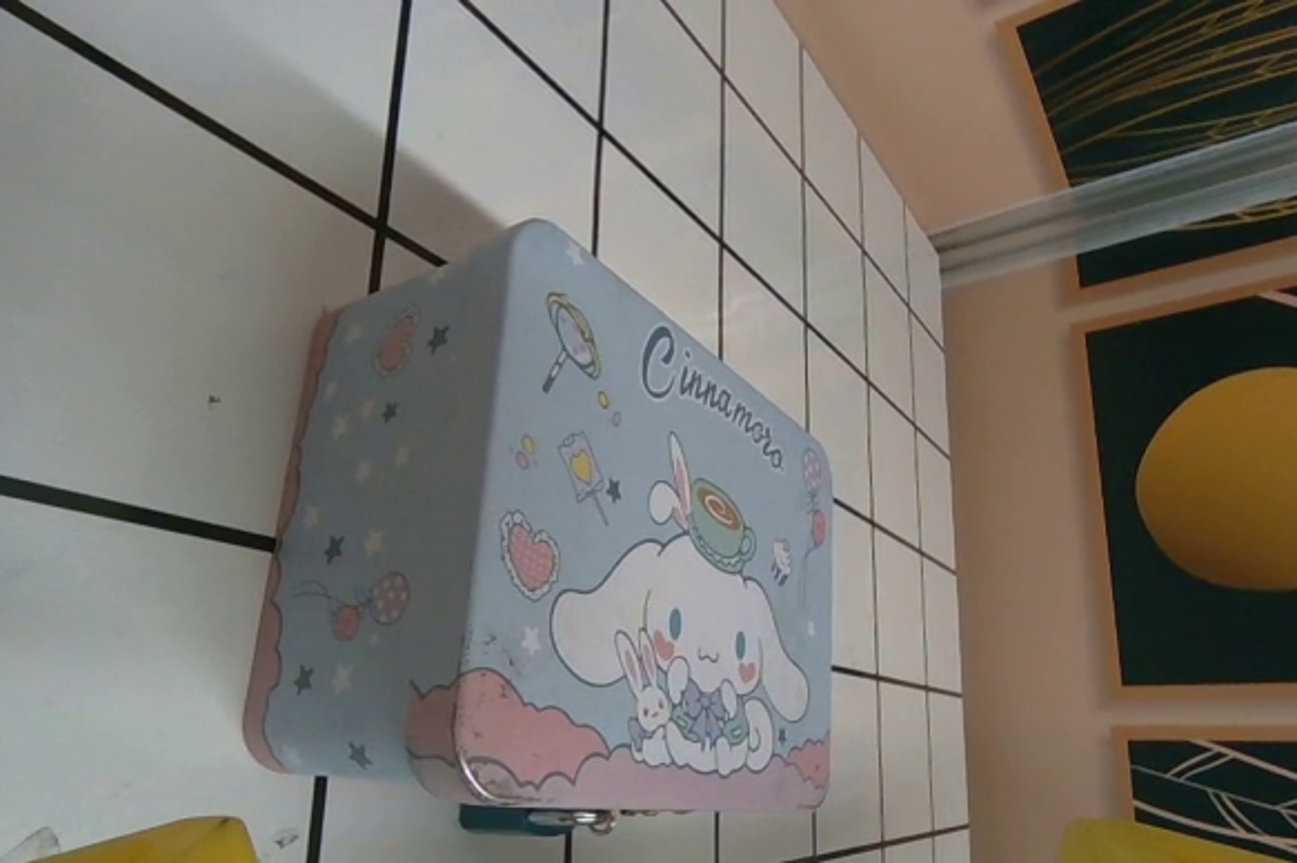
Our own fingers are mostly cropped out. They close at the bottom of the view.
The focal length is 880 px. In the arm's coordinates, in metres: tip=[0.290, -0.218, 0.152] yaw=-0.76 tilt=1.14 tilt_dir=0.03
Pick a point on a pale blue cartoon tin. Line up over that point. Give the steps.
Pale blue cartoon tin: at (606, 512)
Where the gripper would land: (40, 809)
Offset right in the image ≈ 0.079 m
Offset up in the image ≈ 0.067 m
Image right, in the arm's axes = (cos(yaw), sin(yaw)) = (cos(-0.76), sin(-0.76)) = (0.725, -0.689)
Image up, in the arm's axes = (-sin(yaw), cos(yaw)) = (0.689, 0.725)
Move = offset right · image right + offset up · image up = 0.079 · (0.725, -0.689) + 0.067 · (0.689, 0.725) = (0.103, -0.006) m
Goal = tip + move = (0.290, -0.218) + (0.103, -0.006) = (0.393, -0.224) m
Length of the move = √(0.103² + (-0.006)²) = 0.103 m
Lined up to begin with (within 0.02 m)? 0.103 ≥ 0.02, so no
